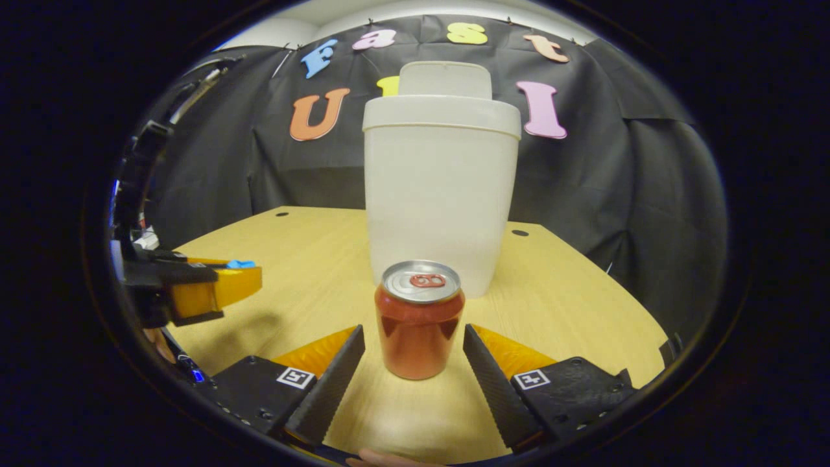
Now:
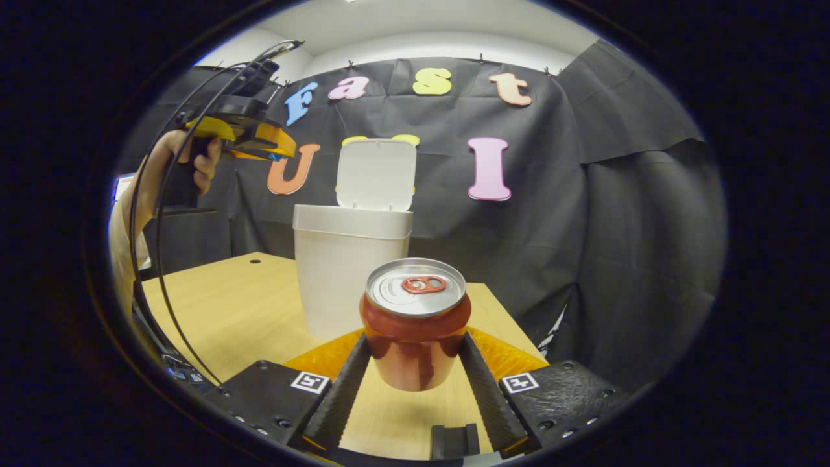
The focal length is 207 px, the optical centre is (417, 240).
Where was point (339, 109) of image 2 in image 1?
[367, 57]
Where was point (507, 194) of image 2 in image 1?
[563, 134]
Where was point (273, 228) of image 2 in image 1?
[300, 176]
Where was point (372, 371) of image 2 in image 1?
[484, 323]
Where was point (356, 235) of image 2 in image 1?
[473, 126]
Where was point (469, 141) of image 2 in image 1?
[518, 83]
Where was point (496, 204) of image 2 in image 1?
[552, 143]
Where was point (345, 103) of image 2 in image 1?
[373, 51]
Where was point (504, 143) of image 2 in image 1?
[552, 88]
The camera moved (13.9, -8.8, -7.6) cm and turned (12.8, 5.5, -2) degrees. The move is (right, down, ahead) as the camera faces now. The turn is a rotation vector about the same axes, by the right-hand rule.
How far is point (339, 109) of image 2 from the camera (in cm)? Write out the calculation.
In image 1: (367, 57)
Lens distortion: too large to triangulate
Depth ~ 80.4 cm
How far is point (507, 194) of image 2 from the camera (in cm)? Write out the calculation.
In image 1: (563, 134)
Lens distortion: too large to triangulate
Depth ~ 71.2 cm
